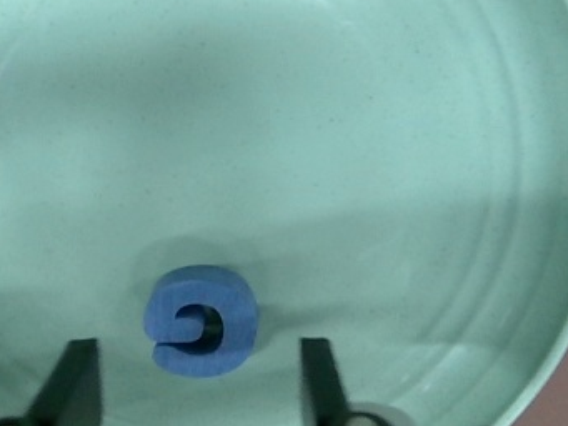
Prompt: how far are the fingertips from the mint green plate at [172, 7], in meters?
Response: 0.092 meters

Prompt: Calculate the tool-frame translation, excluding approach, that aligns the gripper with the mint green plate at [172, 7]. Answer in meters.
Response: left 0.006 meters; up 0.092 meters

